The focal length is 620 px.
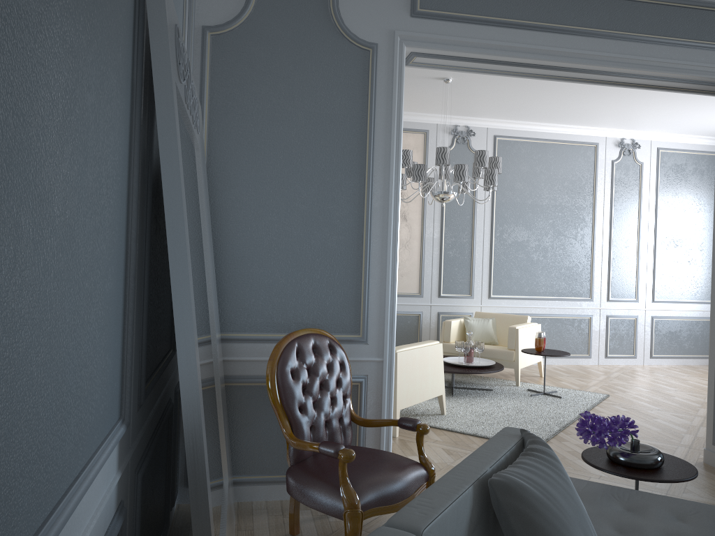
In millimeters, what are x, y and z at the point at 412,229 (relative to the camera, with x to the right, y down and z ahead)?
(601, -299, 6787)

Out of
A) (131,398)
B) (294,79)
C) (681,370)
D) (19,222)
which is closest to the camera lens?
(19,222)

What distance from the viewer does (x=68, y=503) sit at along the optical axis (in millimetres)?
916

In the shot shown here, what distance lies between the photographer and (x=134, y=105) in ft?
4.48

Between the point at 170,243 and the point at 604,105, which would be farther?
the point at 604,105

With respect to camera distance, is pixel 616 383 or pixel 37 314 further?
pixel 616 383

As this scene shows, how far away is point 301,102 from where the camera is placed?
2913mm

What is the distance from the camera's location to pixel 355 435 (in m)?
2.97

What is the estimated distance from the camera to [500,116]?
676 cm

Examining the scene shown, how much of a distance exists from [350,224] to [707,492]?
91.0 inches

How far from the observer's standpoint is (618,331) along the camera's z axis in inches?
286

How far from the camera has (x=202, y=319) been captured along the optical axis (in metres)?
1.95

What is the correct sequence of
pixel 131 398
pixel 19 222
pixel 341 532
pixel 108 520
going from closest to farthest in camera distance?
pixel 19 222 → pixel 108 520 → pixel 131 398 → pixel 341 532

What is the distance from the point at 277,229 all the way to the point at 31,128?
7.13ft

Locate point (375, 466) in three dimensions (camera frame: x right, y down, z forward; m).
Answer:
(0.07, 0.83, 2.45)

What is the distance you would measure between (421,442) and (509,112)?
4765 millimetres

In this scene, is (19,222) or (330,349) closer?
(19,222)

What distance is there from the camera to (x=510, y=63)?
320cm

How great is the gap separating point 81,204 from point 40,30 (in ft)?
0.96

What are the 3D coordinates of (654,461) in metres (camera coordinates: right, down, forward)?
(1.11, 0.76, 2.31)

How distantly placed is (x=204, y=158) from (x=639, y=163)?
241 inches

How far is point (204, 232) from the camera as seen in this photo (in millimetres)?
2531

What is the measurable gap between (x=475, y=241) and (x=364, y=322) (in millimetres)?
4189
